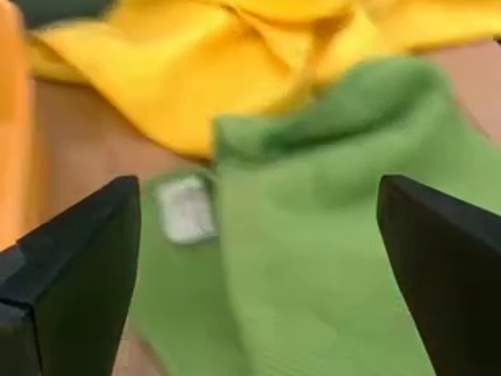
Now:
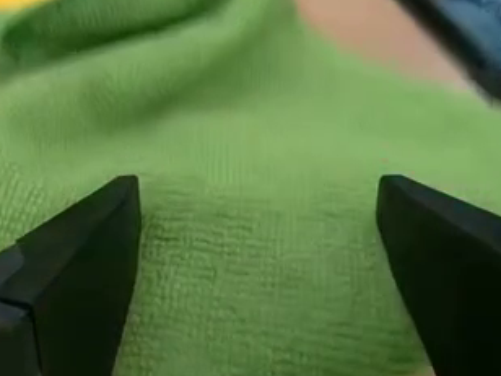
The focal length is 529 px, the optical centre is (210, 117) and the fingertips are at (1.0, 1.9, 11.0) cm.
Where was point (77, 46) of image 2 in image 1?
[299, 145]
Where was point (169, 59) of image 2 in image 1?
[371, 163]
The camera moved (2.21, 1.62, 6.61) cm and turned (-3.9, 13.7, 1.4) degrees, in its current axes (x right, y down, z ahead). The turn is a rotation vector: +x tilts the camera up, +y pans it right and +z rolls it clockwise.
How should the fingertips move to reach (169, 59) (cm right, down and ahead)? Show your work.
Same point in image 1: (371, 163)
Lens distortion: small
With the camera's turn undone = (371, 163) rotated by (3.9, -13.7, -1.4) degrees = (240, 123)
Shift in x = 240 - 169 = 71 px
Pixels from centre = 240 - 210 = 30 px
Depth = (focal length · move right - pixels from centre · move ahead) / shift = (529 · 2.21 - 30 · 6.61) / 71 = (1169.09 - 198.3) / 71 = 970.79 / 71 = 13.7 cm
Right of the camera = (x - centre x) · depth / focal length = (169 - 210) · 13.7 / 529 = -1.1 cm
Down from the camera = (y - centre y) · depth / focal length = (59 - 117) · 13.7 / 529 = -1.5 cm
Offset = (right, down, depth) - fingertips = (-1.1, -1.5, 13.7) - (1.0, 1.9, 11.0) = (-2.1, -3.4, 2.7) cm
Between the fingers? no
